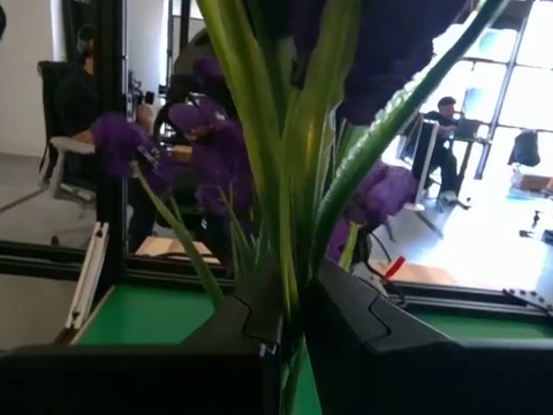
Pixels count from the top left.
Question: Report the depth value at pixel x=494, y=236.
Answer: The camera sees pixel x=494, y=236 at a depth of 344.0 cm.

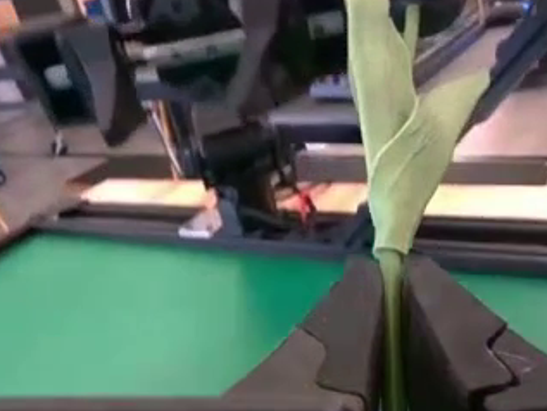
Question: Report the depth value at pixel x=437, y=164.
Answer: The camera sees pixel x=437, y=164 at a depth of 12.8 cm.

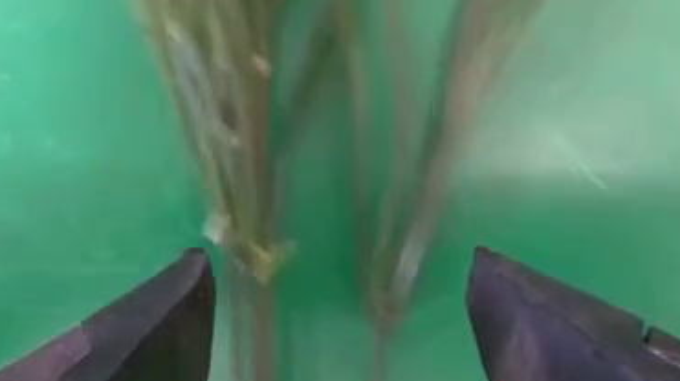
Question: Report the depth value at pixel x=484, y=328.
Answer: The camera sees pixel x=484, y=328 at a depth of 10.1 cm.

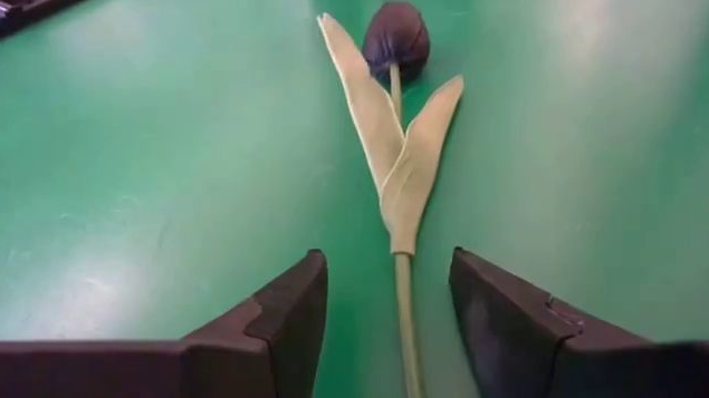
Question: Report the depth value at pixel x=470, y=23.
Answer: The camera sees pixel x=470, y=23 at a depth of 22.6 cm.

